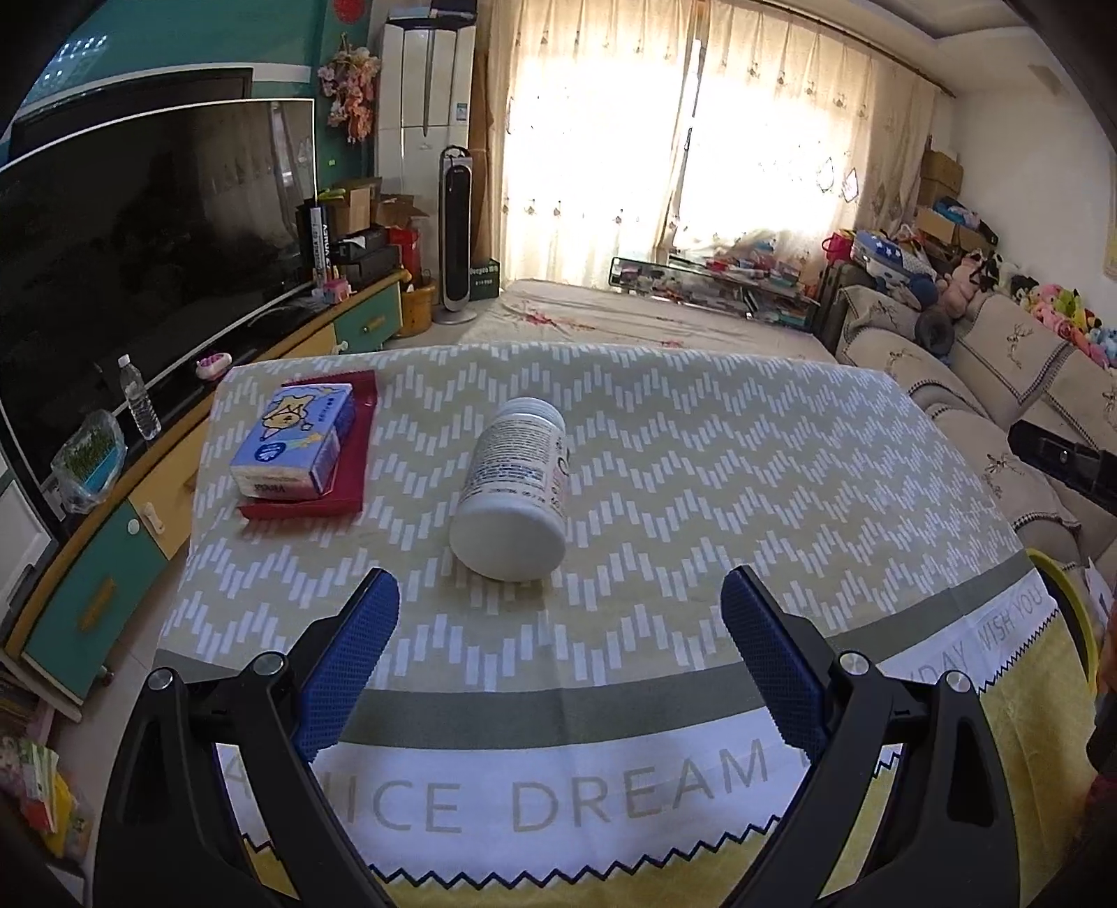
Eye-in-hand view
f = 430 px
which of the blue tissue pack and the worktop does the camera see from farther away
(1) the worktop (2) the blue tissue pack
1
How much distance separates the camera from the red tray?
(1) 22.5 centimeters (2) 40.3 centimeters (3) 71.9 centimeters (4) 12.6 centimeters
1
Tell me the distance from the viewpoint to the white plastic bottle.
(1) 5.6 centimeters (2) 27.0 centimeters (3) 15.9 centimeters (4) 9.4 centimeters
3
